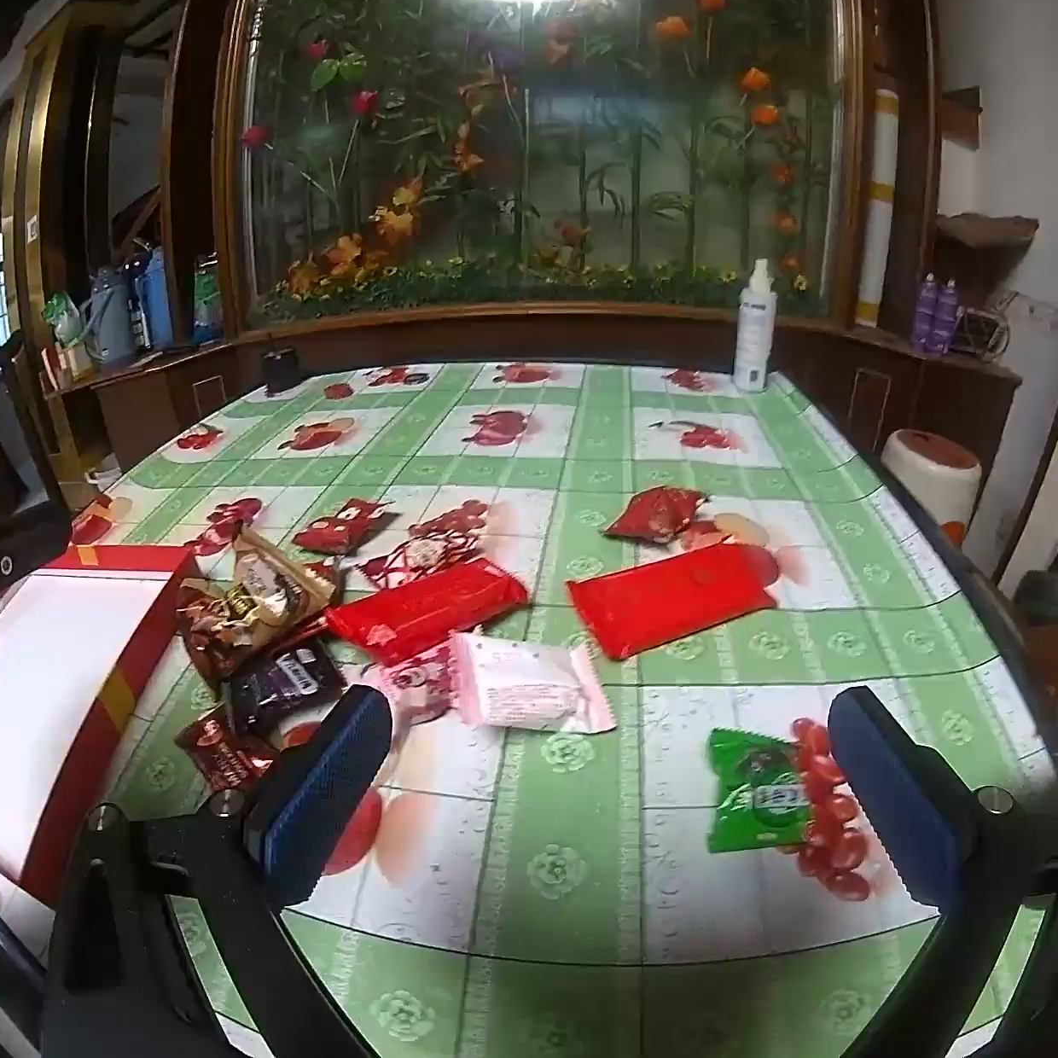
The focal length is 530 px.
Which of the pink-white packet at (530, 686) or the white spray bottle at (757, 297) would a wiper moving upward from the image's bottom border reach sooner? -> the pink-white packet
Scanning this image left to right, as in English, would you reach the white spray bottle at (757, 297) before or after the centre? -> after
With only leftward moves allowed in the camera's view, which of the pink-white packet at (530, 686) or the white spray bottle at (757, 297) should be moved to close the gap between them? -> the white spray bottle
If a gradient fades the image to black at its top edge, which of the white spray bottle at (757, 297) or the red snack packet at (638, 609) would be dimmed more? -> the white spray bottle
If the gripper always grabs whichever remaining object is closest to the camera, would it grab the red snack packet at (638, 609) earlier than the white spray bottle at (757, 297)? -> yes
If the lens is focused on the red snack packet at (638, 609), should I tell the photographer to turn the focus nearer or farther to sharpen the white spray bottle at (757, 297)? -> farther
